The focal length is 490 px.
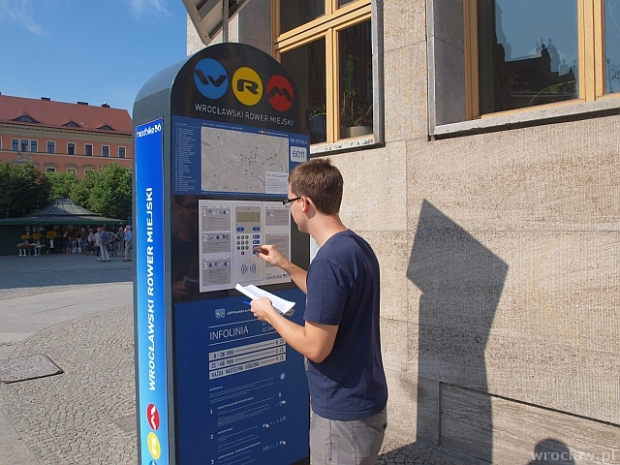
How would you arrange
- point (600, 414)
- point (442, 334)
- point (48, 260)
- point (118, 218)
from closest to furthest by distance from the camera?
point (600, 414)
point (442, 334)
point (48, 260)
point (118, 218)

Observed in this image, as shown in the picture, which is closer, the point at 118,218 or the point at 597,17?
the point at 597,17

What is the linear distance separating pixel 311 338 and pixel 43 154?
7520cm

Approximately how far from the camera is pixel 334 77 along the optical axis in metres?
5.15

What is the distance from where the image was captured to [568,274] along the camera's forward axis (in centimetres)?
306

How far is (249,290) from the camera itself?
245 cm

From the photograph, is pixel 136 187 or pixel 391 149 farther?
pixel 391 149

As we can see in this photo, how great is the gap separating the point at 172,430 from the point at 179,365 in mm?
328

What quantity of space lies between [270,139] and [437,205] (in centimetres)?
143

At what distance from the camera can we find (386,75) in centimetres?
416

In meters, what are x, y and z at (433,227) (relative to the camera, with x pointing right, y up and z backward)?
(0.93, 0.04, -3.72)

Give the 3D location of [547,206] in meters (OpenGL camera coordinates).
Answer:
(1.53, 0.16, -3.16)

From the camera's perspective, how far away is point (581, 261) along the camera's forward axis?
9.86ft

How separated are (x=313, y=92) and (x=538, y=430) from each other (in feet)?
13.2

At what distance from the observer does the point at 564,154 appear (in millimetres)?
3092

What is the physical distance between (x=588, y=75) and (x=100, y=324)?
320 inches

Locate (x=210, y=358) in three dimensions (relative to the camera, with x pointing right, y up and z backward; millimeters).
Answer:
(-538, -685, -2668)

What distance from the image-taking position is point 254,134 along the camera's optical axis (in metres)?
2.89

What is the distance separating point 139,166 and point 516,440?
296 centimetres

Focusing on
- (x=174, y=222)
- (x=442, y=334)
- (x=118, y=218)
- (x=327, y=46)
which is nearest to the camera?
(x=174, y=222)

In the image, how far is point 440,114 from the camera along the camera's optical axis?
12.4ft

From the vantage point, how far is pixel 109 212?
1786 inches

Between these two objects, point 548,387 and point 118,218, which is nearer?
point 548,387
